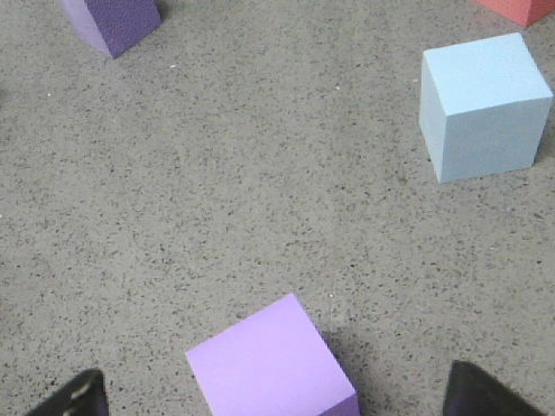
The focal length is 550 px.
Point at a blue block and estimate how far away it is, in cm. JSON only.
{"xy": [487, 98], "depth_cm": 32.4}
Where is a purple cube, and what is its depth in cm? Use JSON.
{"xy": [280, 397], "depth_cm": 24.8}
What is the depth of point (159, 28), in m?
0.515
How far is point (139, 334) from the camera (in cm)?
34.6
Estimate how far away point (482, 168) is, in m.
0.362
